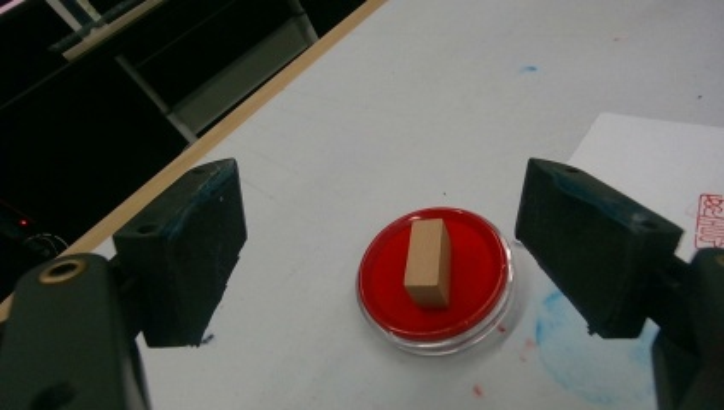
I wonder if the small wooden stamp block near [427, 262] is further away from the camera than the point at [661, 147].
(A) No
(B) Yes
A
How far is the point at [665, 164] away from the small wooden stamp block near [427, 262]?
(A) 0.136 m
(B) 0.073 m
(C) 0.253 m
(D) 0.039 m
A
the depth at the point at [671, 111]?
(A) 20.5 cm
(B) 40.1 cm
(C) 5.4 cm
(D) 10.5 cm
A
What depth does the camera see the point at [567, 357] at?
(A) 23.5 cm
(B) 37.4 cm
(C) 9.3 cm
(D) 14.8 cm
D
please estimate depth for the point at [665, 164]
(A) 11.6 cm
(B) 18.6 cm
B
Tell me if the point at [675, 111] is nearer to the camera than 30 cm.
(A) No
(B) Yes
B
